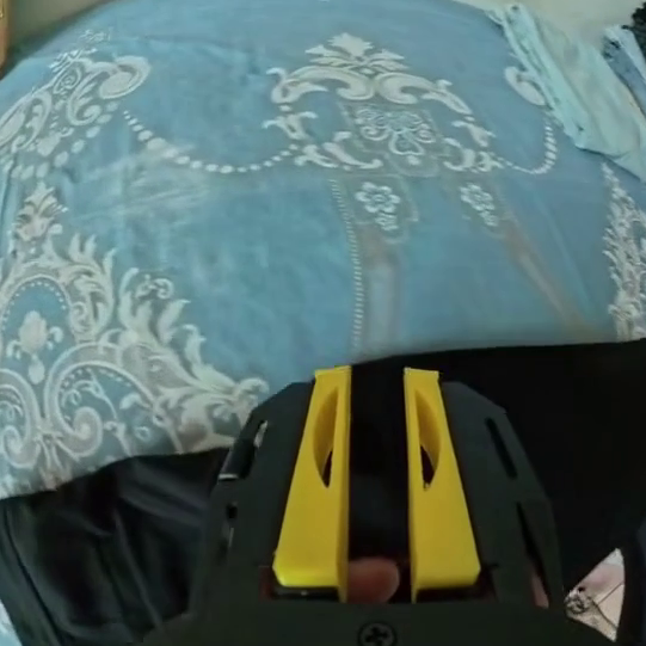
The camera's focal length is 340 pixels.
**Please identify which of pixel (238,339) and pixel (381,201) is nearest the camera. Tell me briefly.**
Closer: pixel (238,339)

**Report the depth value at pixel (588,565). Tell me briefly.**
The depth is 9.5 inches.

**How far would I have to move to get from pixel (588,565) to pixel (534,394) in a straight line? Tell me briefly.**
About 9.3 inches.

**Need depth of pixel (534,394) from the camera. Tell me briefly.**
11.6 inches or so.

